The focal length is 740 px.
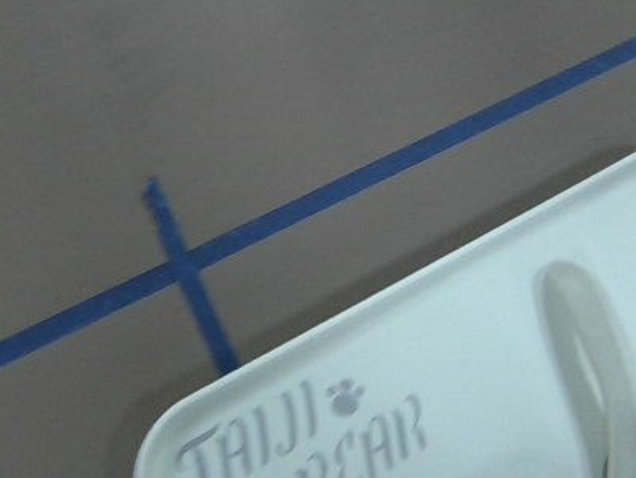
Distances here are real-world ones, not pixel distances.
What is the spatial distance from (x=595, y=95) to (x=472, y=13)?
0.073 meters

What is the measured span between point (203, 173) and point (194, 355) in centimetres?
7.8

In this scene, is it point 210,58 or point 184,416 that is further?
point 210,58

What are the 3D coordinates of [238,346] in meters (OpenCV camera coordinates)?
(-0.034, 0.046, 0.316)

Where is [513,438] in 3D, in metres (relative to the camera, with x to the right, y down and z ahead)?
(0.087, 0.089, 0.336)

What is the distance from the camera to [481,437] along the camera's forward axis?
1.093 ft

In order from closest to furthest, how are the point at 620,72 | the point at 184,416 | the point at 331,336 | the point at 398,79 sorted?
the point at 184,416
the point at 331,336
the point at 398,79
the point at 620,72

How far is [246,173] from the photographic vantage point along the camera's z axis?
326 mm

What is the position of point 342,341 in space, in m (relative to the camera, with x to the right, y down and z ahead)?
(0.011, 0.044, 0.324)

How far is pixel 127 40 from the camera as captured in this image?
0.322 m

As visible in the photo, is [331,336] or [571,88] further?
[571,88]

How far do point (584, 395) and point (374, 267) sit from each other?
11.4 cm

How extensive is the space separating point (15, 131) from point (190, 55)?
0.082 meters

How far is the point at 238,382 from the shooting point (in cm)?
31.1

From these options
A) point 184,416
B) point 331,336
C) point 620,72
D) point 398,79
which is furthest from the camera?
point 620,72

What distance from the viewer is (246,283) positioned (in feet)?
1.051

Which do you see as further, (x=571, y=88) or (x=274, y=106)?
(x=571, y=88)

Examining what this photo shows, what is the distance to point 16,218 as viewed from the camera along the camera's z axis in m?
0.303

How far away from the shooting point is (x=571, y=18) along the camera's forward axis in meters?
0.372

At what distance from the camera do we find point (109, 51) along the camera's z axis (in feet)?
1.048

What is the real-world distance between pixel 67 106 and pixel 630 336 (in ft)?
0.908

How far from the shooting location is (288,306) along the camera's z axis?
0.323 m

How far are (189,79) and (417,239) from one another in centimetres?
12.5
